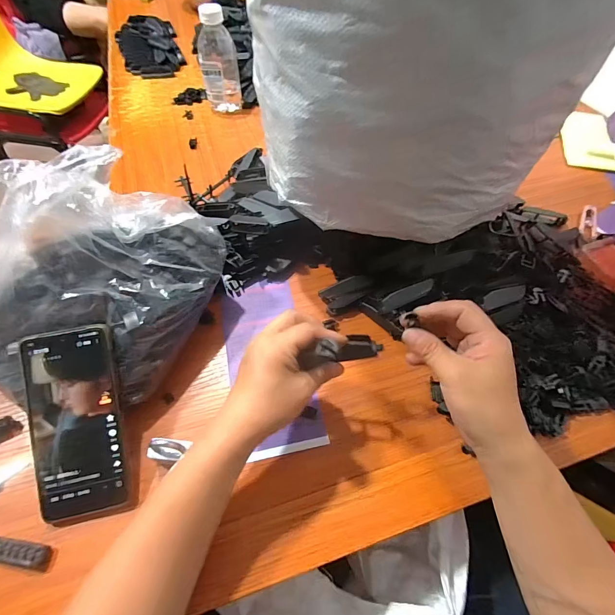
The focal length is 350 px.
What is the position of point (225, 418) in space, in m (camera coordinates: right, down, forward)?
(-0.064, 0.087, 0.279)

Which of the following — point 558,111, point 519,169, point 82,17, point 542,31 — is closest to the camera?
point 542,31

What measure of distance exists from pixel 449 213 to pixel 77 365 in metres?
0.40

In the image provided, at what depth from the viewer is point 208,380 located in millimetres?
409

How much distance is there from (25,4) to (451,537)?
2.13 metres

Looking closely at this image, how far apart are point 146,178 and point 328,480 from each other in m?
0.55

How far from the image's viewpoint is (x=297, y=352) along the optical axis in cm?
29.3

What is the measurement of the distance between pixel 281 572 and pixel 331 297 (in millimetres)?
292

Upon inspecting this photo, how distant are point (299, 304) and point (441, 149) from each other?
0.809ft

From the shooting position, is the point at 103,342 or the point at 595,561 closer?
the point at 595,561

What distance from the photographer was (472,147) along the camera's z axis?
30.9 centimetres

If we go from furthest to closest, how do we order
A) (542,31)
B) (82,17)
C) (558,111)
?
(82,17) > (558,111) > (542,31)

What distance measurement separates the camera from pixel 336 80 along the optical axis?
11.22 inches

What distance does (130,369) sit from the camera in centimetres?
34.9

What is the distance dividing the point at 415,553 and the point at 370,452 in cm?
17.7

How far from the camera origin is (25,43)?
1440 mm

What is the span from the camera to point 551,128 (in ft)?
1.12

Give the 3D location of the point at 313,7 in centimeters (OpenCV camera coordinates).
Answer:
(0.4, -22.1, 25.8)

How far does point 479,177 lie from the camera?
1.140 ft

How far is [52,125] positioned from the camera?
116.7cm

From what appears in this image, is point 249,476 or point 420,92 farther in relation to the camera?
point 249,476

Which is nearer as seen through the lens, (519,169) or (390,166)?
(390,166)

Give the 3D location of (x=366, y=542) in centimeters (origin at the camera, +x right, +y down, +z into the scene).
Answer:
(5.3, 21.3, 32.5)
